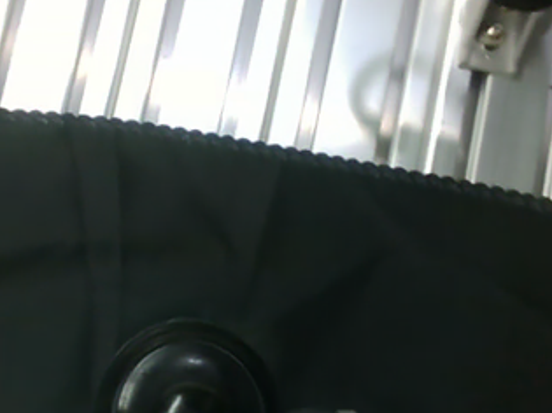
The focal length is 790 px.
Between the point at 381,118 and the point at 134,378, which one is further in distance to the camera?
the point at 381,118

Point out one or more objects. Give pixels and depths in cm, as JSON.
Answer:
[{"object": "lid", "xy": [188, 391], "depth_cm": 24.0}]

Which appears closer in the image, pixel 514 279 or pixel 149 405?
pixel 149 405

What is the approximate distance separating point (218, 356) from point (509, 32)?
0.242 metres

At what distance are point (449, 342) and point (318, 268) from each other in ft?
0.234

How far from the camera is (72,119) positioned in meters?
0.380

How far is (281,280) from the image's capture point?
38.3cm

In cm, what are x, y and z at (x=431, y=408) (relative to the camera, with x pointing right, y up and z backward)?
(7.3, -9.6, -38.6)

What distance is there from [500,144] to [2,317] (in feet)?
0.846

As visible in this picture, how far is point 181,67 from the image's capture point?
0.395m

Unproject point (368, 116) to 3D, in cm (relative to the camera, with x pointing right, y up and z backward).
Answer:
(4.6, 4.5, -40.3)

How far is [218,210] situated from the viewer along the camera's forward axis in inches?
15.07

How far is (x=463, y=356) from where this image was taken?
1.282ft

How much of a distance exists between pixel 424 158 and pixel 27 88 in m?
0.201

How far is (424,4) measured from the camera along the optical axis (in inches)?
16.33

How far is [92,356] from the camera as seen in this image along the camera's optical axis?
0.368 m

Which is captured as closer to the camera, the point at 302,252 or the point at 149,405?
the point at 149,405

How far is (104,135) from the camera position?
38.0cm
